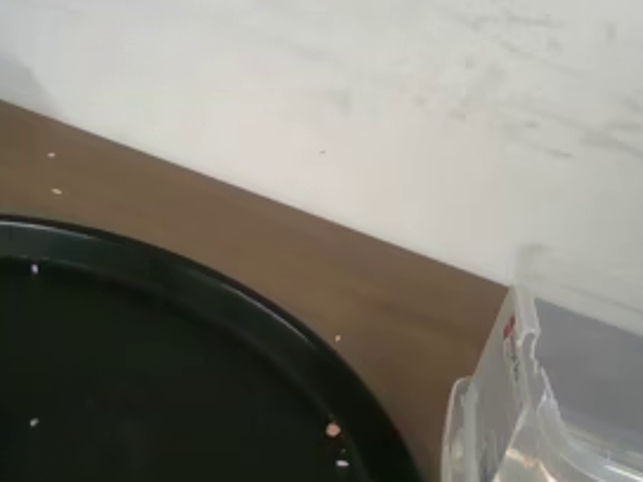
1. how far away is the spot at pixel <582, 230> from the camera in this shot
The depth is 62.2 centimeters.
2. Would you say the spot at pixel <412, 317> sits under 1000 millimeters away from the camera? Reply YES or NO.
YES
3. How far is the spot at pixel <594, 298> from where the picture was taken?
About 43.7 centimeters.
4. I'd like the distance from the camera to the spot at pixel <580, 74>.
Maybe 58.1 centimeters.
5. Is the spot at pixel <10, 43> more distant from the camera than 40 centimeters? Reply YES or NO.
YES
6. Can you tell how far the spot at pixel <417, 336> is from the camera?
The spot at pixel <417, 336> sits about 52.1 centimeters away.
